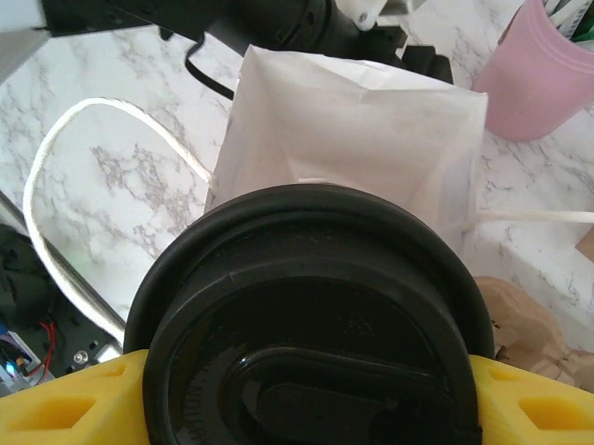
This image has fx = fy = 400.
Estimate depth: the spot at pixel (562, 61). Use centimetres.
That's 31.0 cm.
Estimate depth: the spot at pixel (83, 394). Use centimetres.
That's 7.2 cm.
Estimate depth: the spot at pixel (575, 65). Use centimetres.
That's 30.7 cm.
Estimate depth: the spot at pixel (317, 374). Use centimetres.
That's 7.7 cm.
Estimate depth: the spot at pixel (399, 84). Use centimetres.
That's 21.0 cm.
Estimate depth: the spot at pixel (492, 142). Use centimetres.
That's 44.4 cm.
